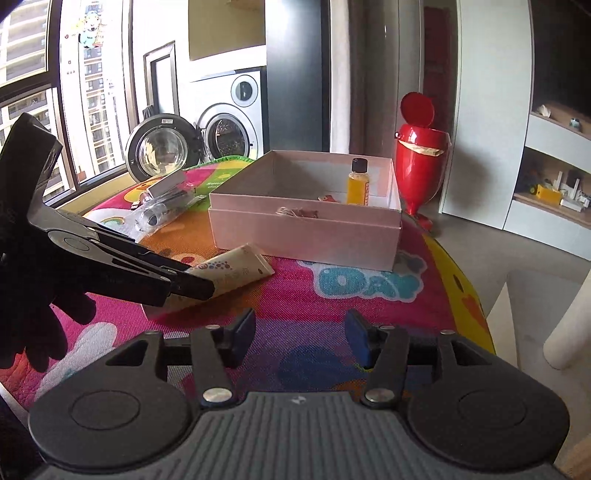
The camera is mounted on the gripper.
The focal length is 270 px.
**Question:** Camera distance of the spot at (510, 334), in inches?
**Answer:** 13.5 in from the camera.

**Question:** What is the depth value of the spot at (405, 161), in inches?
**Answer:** I'd say 45.7 in.

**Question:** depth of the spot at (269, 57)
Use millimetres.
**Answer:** 1147 mm or so.

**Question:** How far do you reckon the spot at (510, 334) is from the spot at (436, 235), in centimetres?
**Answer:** Around 112.6 cm.

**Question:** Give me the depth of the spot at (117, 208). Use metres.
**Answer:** Roughly 0.427 m.

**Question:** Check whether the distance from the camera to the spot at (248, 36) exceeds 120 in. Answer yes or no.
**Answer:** no

